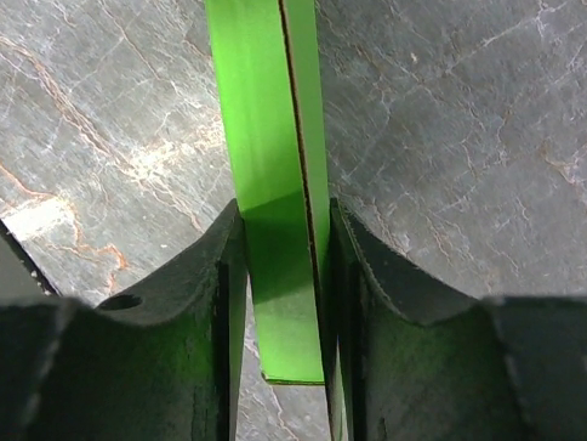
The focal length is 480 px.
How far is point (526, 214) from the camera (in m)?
0.208
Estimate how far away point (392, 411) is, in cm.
6.8
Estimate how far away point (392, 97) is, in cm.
19.0
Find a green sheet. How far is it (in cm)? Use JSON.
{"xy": [258, 7], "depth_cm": 9.7}
